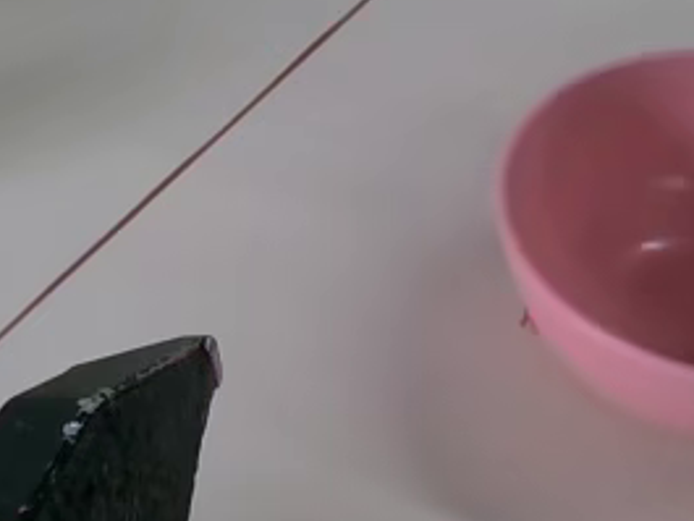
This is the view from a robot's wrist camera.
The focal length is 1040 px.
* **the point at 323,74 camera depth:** 14.8in
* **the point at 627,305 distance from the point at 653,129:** 2.1in
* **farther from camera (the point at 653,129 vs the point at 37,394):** The point at 653,129
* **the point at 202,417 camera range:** 3.9in
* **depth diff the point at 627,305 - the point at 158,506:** 7.8in
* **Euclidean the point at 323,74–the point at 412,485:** 6.9in
